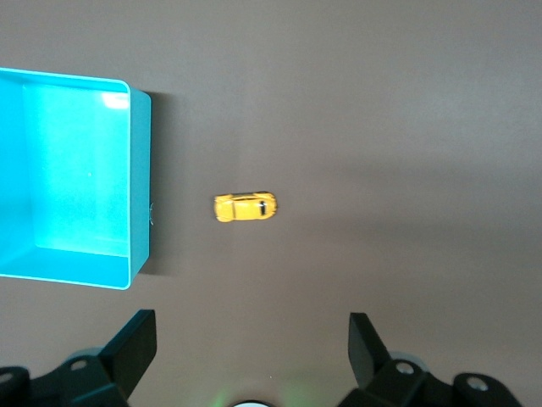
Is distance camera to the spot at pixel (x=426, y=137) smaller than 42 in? Yes
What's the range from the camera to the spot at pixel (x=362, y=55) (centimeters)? 52.8
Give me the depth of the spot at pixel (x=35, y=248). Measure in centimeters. 61.6
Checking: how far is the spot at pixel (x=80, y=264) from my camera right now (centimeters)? 57.7
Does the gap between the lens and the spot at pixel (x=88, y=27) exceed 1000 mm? No
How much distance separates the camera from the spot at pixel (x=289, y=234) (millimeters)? 603
